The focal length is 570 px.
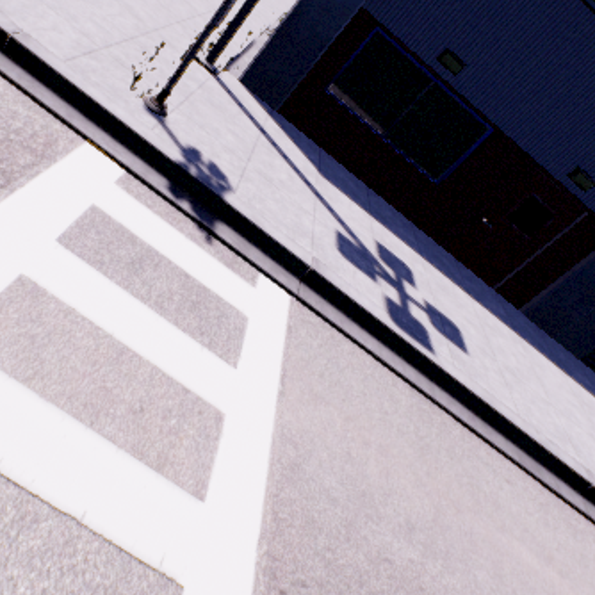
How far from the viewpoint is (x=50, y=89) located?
5.91m

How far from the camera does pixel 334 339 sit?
6701 millimetres

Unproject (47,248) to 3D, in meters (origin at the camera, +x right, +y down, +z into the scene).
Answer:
(-2.00, -0.39, 4.33)

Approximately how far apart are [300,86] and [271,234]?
5.54 meters

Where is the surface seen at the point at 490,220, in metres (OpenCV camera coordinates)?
(4.03, -1.70, 12.48)

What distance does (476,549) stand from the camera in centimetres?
577

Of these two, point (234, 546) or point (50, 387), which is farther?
point (234, 546)

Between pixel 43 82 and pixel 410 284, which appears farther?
pixel 410 284

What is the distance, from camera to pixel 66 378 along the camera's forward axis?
12.0 feet

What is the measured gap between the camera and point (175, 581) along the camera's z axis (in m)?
3.30

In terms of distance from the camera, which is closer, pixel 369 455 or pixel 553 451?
pixel 369 455

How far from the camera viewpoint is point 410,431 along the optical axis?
6457mm

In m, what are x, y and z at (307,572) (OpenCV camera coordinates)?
(0.04, 1.84, 4.06)

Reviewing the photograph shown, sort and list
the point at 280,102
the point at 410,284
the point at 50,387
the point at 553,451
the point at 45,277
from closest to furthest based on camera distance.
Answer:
the point at 50,387, the point at 45,277, the point at 553,451, the point at 410,284, the point at 280,102

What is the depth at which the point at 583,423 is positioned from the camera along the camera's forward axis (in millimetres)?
10326

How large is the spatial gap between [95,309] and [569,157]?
10.5 metres

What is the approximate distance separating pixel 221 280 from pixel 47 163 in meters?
2.05

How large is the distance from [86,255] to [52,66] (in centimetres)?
268

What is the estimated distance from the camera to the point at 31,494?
9.88ft

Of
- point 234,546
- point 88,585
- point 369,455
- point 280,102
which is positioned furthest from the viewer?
point 280,102

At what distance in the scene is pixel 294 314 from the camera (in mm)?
6453

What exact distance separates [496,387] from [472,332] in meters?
1.34

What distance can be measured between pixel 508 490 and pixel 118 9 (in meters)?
9.01
